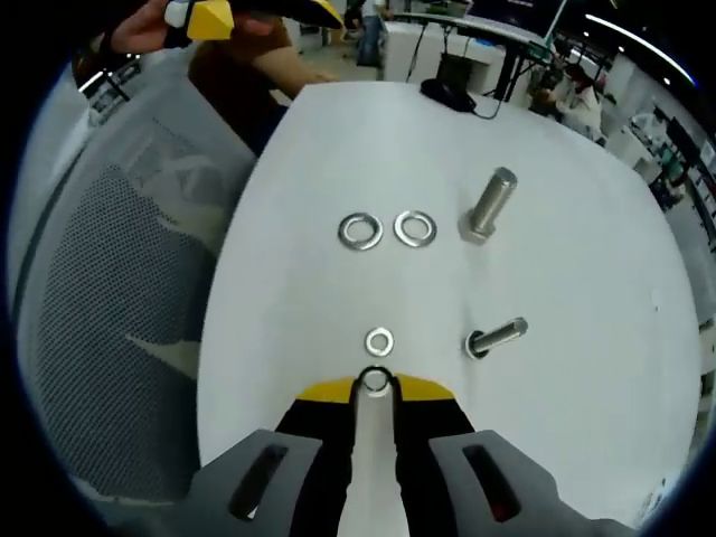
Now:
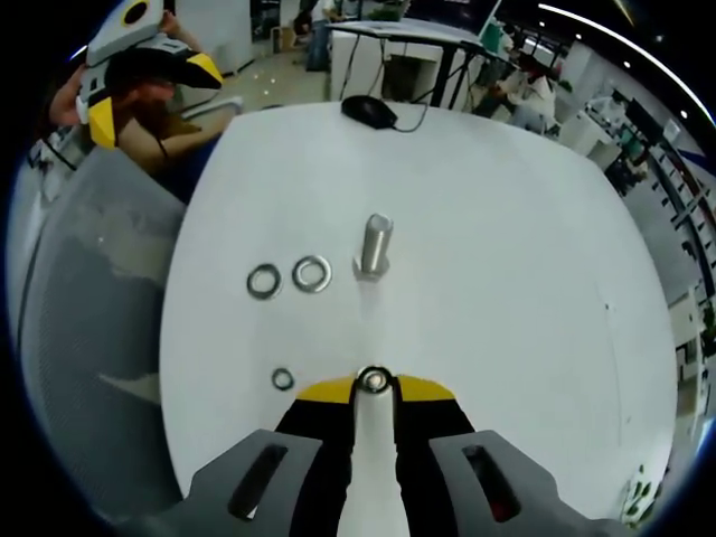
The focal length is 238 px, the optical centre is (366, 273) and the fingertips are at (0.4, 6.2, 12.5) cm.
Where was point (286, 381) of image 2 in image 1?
[383, 347]
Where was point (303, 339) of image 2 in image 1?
[406, 298]
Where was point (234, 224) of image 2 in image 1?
[321, 173]
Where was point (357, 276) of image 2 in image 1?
[462, 236]
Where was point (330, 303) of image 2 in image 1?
[435, 262]
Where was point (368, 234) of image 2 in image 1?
[492, 184]
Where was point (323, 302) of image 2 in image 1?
[427, 260]
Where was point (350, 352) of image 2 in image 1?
[457, 316]
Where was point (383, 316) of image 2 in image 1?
[489, 279]
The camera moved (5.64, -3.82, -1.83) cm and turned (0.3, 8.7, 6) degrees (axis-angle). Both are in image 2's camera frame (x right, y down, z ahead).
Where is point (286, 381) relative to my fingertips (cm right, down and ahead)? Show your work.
Match in image 1: (383, 347)
Lens distortion: too large to triangulate
Estimated depth ~ 16.9 cm
Right of the camera ~ -6.4 cm
Down from the camera ~ 8.7 cm
Offset = (right, down, depth) - fingertips = (-6.4, 8.7, 16.9) - (0.4, 6.2, 12.5) = (-6.8, 2.5, 4.4) cm
Is that point where the fingertips would close? no
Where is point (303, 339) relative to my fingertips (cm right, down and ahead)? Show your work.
Match in image 1: (406, 298)
Lens distortion: small
Corrected for the turn = (406, 298) rotated by (-0.3, -8.7, -6) degrees = (372, 297)
Disparity in x = 372 - 303 = 69 px
Pixels from centre = 372 - 366 = 6 px
Depth = (focal length * move right - pixels from centre * move ahead) / disparity = (238 * 5.64 - 6 * (-1.83)) / 69 = (1342.32 - (-10.98)) / 69 = 1353.3 / 69 = 19.6 cm
Right of the camera ~ -5.5 cm
Down from the camera ~ 5.8 cm
Offset = (right, down, depth) - fingertips = (-5.5, 5.8, 19.6) - (0.4, 6.2, 12.5) = (-5.9, -0.4, 7.1) cm
Is that point where the fingertips would close? no
